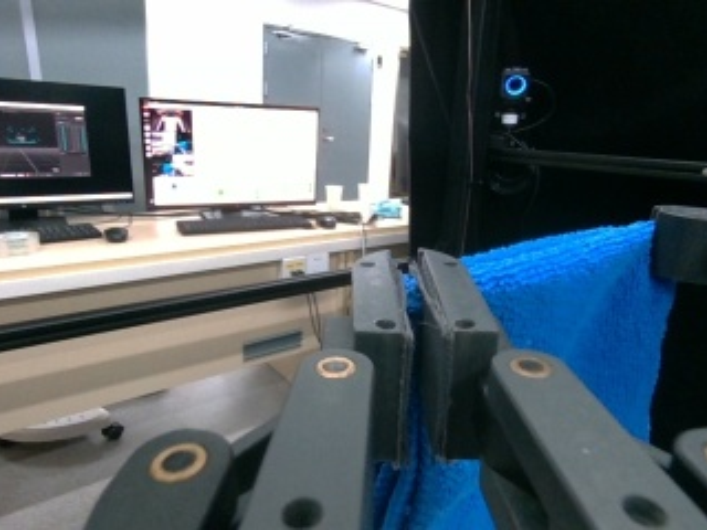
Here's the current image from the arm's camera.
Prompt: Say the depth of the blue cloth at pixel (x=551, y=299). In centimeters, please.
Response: 15.4 cm.

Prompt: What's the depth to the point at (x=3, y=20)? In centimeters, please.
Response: 146.2 cm.

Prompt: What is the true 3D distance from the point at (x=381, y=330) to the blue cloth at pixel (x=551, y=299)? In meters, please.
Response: 0.095 m.

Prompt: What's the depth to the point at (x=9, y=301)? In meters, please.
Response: 1.083 m.

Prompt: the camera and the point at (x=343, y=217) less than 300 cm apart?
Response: Yes.

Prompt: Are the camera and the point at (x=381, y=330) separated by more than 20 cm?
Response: No.

